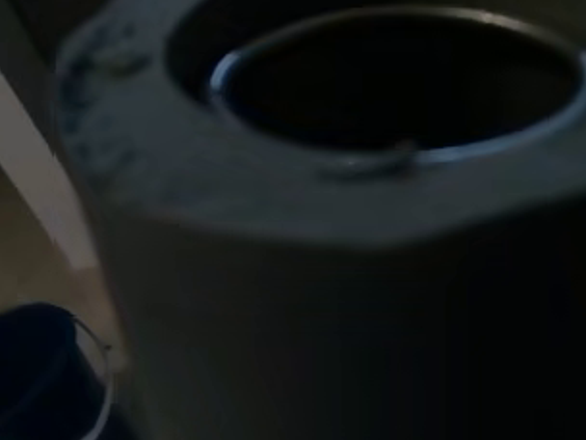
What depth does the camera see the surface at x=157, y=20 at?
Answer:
Roughly 8.1 cm
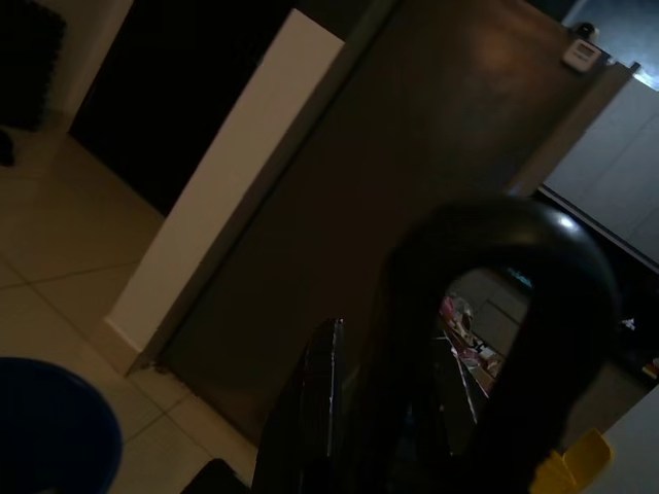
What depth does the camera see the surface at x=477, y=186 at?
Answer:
Roughly 99.6 cm
